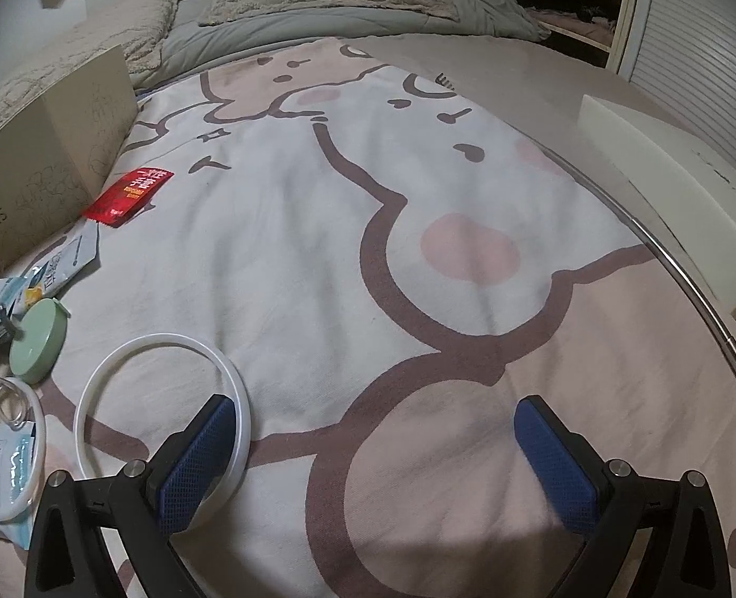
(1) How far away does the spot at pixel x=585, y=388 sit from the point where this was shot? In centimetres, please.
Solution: ~10 cm
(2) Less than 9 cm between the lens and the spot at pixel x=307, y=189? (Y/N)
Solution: N
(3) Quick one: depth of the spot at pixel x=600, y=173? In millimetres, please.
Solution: ~230 mm
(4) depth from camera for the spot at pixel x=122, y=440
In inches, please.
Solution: ~4 in
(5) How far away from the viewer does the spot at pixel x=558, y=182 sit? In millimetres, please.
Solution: ~168 mm
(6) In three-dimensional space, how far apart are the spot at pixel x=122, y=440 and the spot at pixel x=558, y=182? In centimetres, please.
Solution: ~26 cm
